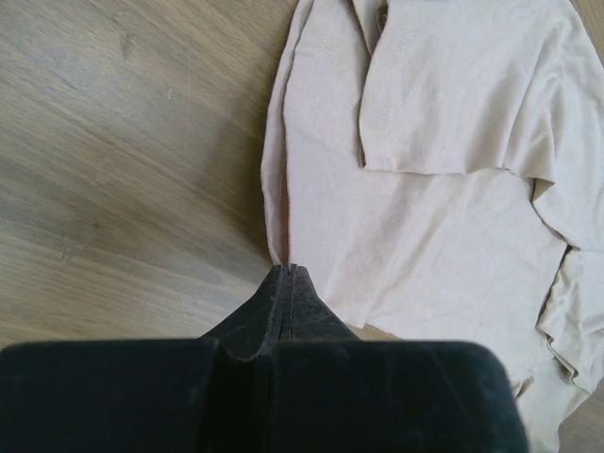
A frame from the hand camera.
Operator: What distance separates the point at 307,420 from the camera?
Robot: approximately 3.0 centimetres
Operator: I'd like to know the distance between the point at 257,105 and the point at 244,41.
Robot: approximately 3.2 centimetres
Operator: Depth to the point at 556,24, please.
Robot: approximately 29.6 centimetres
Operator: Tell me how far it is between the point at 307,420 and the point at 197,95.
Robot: approximately 18.6 centimetres
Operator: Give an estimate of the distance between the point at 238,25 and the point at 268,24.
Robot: approximately 1.7 centimetres
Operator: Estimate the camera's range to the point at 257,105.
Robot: approximately 20.3 centimetres
